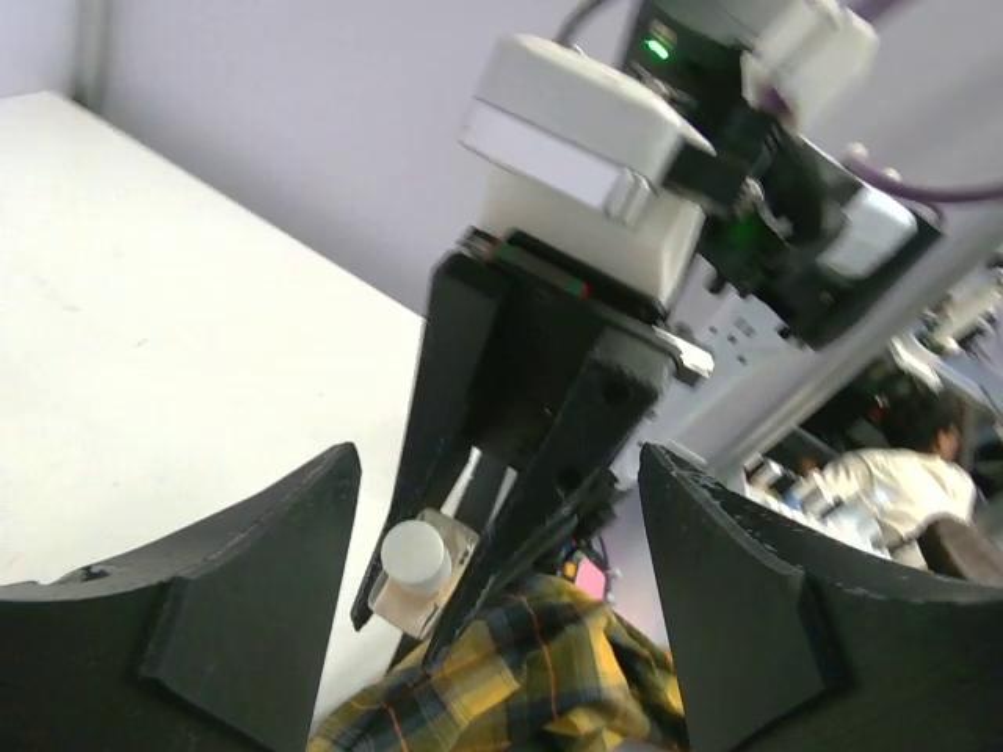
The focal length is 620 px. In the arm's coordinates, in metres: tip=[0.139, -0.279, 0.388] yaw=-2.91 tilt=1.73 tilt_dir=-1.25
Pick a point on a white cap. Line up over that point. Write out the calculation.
White cap: pixel (416, 560)
Going straight down, the gripper lands at: (407, 575)
Error right in the picture ≈ 0.002 m
Error up in the picture ≈ 0.006 m
Picture right, in the arm's axes = (cos(yaw), sin(yaw)) = (cos(-2.91), sin(-2.91)) = (-0.973, -0.230)
Picture up, in the arm's axes = (-sin(yaw), cos(yaw)) = (0.230, -0.973)
Move = error right × picture right + error up × picture up = 0.002 × (-0.973, -0.230) + 0.006 × (0.230, -0.973) = (-0.001, -0.006) m
Goal = tip + move = (0.139, -0.279) + (-0.001, -0.006) = (0.138, -0.285) m
Length of the move = √((-0.001)² + (-0.006)²) = 0.006 m
Lined up before the move (within 0.02 m)? 0.006 < 0.02, so yes
